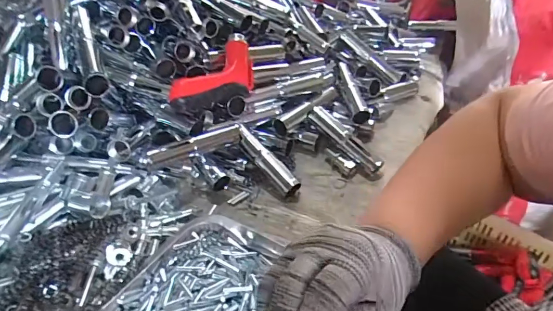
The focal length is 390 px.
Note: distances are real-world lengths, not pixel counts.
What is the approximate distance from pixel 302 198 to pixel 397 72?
1.115ft

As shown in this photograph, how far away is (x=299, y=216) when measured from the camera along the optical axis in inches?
19.06

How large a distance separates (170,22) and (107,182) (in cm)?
28.7

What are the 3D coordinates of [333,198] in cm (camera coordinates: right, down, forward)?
(7.3, 5.6, 50.7)

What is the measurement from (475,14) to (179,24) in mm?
486

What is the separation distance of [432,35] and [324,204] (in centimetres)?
55.1

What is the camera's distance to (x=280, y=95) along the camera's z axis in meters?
0.588

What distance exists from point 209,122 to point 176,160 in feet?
0.257

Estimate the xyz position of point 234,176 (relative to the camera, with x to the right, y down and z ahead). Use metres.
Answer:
(-0.056, 0.028, 0.521)

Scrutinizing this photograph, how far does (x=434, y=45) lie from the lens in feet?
2.747

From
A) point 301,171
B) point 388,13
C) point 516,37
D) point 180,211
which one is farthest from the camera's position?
point 388,13

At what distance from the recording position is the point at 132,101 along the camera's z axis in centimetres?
55.1

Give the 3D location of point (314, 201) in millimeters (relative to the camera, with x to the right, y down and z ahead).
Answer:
(49, 59, 501)

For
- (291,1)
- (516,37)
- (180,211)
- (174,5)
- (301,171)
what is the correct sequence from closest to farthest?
1. (180,211)
2. (301,171)
3. (174,5)
4. (516,37)
5. (291,1)

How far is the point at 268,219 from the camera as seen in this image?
0.482 m

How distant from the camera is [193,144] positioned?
0.488 m

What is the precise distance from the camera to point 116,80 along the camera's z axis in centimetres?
53.4

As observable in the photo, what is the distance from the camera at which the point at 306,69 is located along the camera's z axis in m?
0.633

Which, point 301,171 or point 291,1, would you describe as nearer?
point 301,171

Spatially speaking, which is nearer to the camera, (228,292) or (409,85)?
(228,292)

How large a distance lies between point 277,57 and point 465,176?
364mm

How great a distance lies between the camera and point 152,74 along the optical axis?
56.7 cm
